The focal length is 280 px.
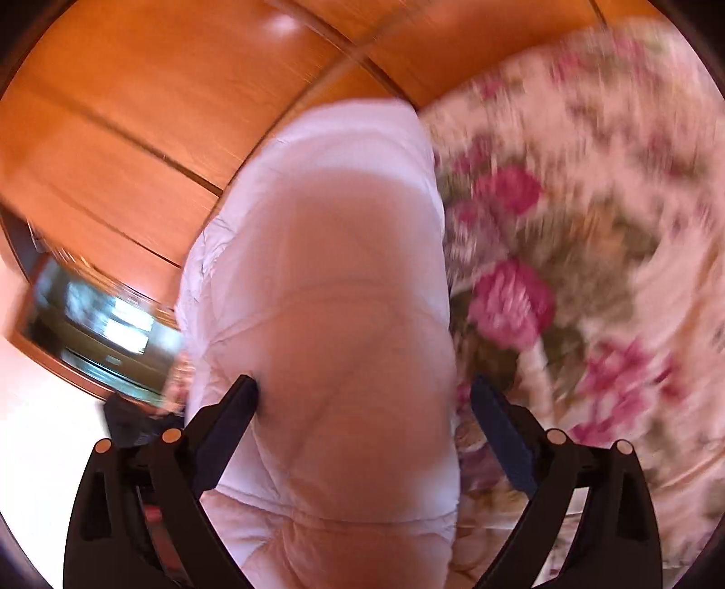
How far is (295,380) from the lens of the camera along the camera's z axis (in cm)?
10.3

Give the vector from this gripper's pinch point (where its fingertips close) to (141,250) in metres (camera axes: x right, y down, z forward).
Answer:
(-0.681, -0.201, 0.536)

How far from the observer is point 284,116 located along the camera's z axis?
0.36m

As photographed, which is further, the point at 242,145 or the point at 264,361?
the point at 242,145

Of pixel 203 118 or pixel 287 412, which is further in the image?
pixel 203 118

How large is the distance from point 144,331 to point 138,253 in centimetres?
192.0

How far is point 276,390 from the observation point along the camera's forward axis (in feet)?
0.34

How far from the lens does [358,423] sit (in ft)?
0.30

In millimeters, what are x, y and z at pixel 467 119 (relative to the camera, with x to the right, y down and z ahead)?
(97, -165, 198)

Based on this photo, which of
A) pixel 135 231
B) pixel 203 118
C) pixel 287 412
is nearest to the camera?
pixel 287 412

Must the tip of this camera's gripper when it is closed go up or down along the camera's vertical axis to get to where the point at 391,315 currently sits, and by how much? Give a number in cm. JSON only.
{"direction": "up", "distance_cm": 3.2}

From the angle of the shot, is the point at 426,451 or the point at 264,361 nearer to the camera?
the point at 426,451

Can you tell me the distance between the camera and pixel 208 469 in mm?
64

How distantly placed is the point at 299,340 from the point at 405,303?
44 mm

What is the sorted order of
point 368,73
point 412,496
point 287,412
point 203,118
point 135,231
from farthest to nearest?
point 135,231, point 203,118, point 368,73, point 287,412, point 412,496

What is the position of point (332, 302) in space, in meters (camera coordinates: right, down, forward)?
(-0.011, 0.000, 0.110)

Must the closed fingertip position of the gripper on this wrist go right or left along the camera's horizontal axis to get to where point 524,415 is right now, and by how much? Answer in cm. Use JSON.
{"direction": "right", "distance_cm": 5.0}

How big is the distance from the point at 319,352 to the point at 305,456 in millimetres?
41

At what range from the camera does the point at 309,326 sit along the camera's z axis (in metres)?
0.11

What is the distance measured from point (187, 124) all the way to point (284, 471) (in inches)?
21.36

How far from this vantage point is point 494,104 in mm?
178

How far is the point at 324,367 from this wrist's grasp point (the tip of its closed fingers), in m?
0.03

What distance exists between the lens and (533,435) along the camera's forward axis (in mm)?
63

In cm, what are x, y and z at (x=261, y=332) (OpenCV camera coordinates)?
(-4.4, 1.3, 11.8)

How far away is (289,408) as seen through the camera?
0.10 m

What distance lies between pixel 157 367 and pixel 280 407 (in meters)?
3.27

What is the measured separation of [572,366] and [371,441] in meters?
0.09
